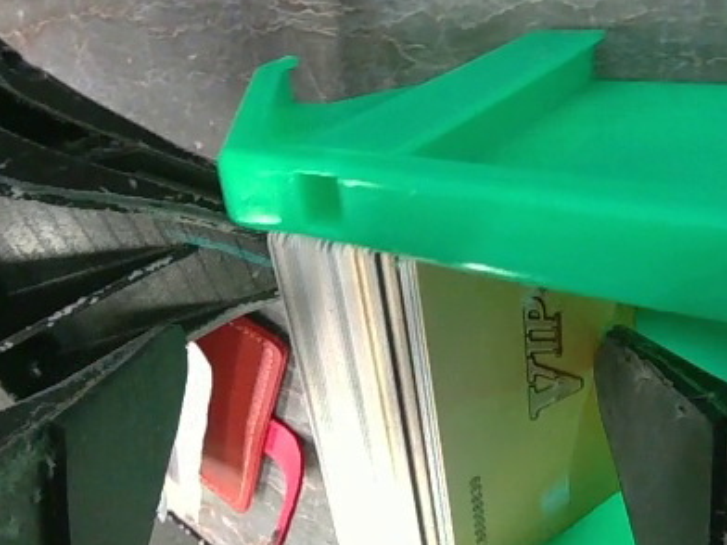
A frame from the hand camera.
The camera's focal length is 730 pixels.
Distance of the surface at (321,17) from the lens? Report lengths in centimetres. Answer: 17.3 cm
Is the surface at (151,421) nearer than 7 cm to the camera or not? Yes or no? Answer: no
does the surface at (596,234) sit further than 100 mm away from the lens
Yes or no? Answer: no
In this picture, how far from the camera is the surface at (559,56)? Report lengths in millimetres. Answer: 123 mm
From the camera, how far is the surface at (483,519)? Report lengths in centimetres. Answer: 14.2 cm
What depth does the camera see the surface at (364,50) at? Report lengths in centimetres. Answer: 17.0 cm
